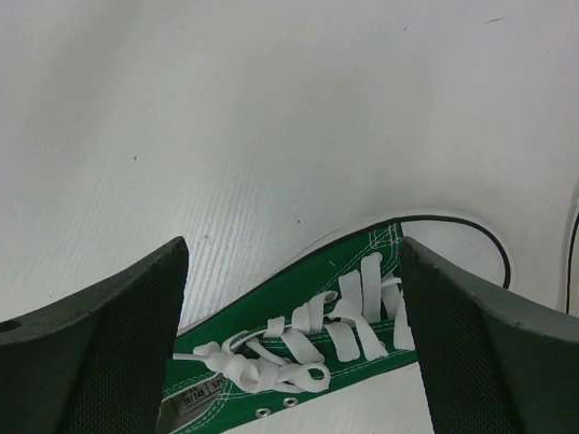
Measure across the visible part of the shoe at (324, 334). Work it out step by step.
Real size ≈ 7.9 cm
Opposite edges: (296, 257), (344, 385)
Apparent size = √((344 - 296)² + (385 - 257)²) = 137 px
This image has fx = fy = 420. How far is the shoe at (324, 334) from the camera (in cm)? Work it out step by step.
Depth = focal length × real size / apparent size = 420 × 7.9 / 137 = 24.2 cm
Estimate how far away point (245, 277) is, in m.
0.295
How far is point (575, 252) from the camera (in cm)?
25.6
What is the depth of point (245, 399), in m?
0.227
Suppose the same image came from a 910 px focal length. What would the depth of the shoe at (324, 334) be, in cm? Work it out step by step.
Depth = focal length × real size / apparent size = 910 × 7.9 / 137 = 52.5 cm
